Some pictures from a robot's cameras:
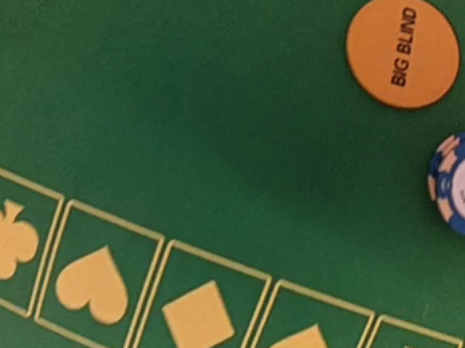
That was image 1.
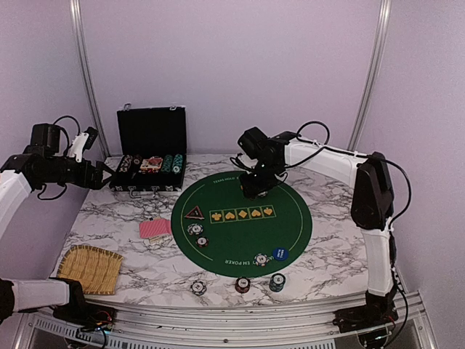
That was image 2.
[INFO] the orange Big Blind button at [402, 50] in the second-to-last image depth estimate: 18 cm
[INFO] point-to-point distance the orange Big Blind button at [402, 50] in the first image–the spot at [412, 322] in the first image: 11 cm
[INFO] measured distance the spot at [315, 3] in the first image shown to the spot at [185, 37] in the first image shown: 6 cm
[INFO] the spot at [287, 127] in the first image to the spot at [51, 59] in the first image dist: 10 cm
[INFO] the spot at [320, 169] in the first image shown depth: 18 cm
